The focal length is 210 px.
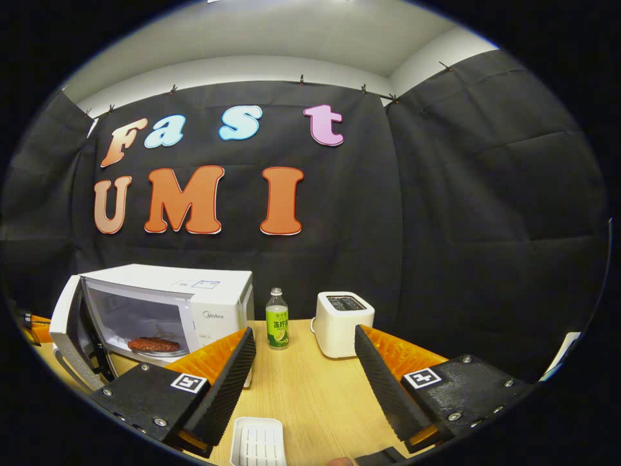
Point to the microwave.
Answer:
(169, 303)

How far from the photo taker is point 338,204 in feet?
2.711

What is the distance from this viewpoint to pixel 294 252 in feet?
2.551

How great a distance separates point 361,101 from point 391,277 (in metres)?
1.068

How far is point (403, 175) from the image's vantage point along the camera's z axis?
93.1cm

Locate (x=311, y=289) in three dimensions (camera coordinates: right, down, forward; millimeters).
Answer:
(5, 252, 784)

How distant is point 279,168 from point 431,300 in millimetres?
871

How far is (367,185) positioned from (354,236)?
261 mm

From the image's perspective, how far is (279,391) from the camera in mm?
294

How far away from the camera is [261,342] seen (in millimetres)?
515

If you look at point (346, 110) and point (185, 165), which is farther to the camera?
point (346, 110)

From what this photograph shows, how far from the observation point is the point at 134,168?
2.125 ft

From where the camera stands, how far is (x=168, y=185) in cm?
68.2

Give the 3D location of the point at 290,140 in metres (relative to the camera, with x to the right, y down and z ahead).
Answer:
(-0.080, -0.447, 0.803)

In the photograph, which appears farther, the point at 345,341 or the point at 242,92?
the point at 242,92

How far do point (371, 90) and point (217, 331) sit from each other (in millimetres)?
1534

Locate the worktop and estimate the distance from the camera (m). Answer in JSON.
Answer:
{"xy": [312, 395], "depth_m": 0.287}

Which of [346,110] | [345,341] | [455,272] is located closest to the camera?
[345,341]

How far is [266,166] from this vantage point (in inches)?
30.46

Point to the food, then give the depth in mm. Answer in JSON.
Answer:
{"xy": [152, 344], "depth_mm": 299}
